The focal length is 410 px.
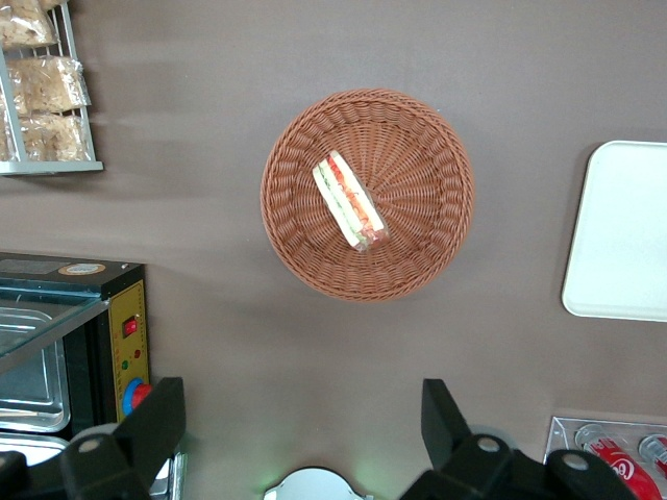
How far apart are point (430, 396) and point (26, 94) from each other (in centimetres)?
68.0

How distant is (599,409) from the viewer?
2.215 feet

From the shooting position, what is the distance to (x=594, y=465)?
0.094 m

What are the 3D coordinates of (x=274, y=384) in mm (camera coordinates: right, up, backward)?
(-107, -224, -698)

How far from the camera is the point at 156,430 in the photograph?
0.126 m

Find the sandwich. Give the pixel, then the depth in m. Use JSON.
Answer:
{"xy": [350, 201], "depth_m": 0.520}

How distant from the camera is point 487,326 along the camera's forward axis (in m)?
0.651

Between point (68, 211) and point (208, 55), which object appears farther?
point (68, 211)

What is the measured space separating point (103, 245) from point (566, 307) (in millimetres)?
745

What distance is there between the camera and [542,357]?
2.162 feet

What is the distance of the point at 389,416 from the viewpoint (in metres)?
0.700

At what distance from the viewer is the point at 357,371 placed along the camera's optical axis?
68.3cm

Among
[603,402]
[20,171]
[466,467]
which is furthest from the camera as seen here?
[603,402]

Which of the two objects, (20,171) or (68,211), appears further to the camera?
(68,211)

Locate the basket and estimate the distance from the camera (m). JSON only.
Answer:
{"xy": [417, 155], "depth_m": 0.578}

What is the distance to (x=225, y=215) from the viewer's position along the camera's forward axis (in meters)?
0.632

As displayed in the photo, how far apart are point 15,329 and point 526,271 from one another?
715 mm

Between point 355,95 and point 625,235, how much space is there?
0.454 meters

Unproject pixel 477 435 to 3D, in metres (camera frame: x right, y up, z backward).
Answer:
(0.038, -0.049, -0.109)
